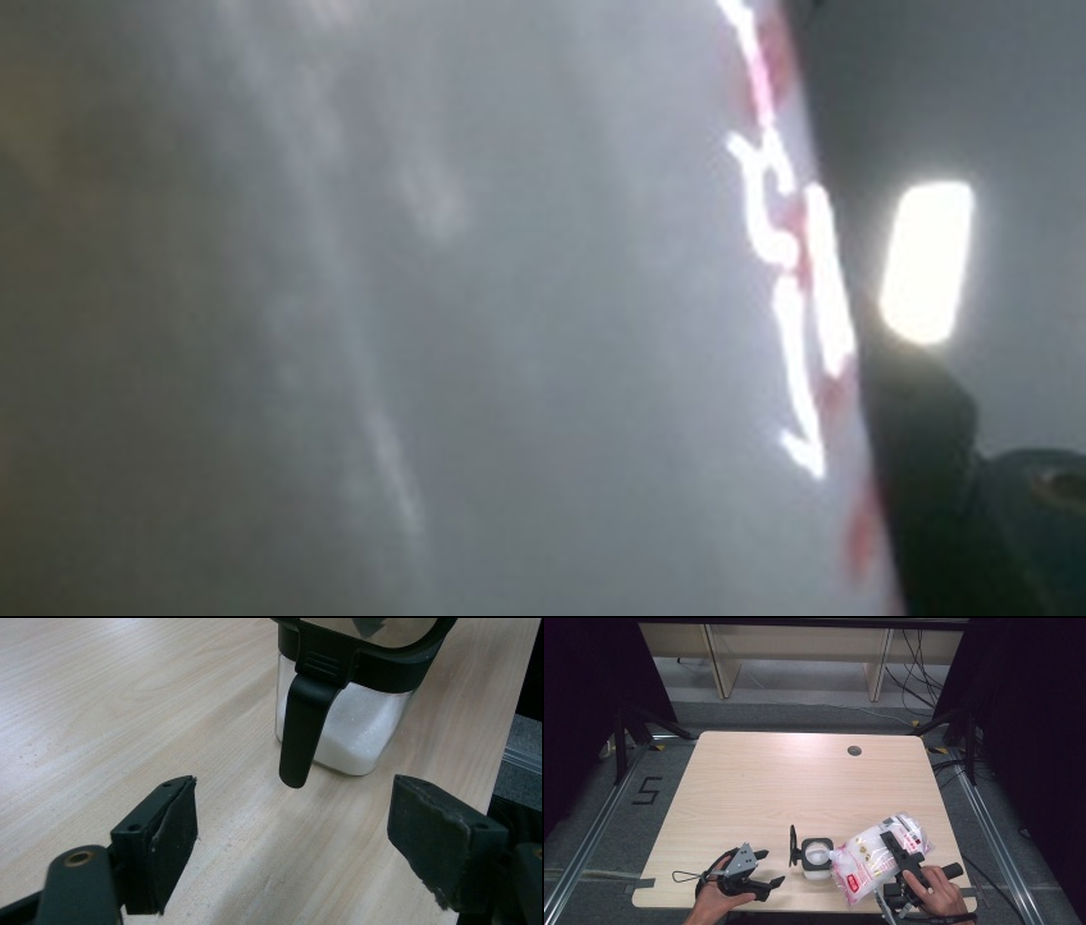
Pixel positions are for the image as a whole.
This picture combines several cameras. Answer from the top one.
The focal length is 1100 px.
Quick one: depth of the spot at column 406, row 306, in meters? Answer: 0.055 metres
Estimate depth: the bag @ column 345, row 260. Measure in meters. Answer: 0.053 metres
How far does the spot at column 230, row 330 lie from the point of view of this shot, in meters? Answer: 0.053 metres
What's the distance to the spot at column 33, row 351 from the camera position, in meters? Answer: 0.053 metres
The spot at column 163, row 527 from the bag @ column 345, row 260, distance, in meters? Answer: 0.017 metres
Could you estimate how far the spot at column 497, row 321 is from the camera, in meters? Answer: 0.057 metres
How distant is the spot at column 33, row 351 from the spot at column 406, row 306, in meters? Answer: 0.019 metres
how far the spot at column 431, row 507 from the spot at column 230, row 330
Measure in meters. Answer: 0.014 metres
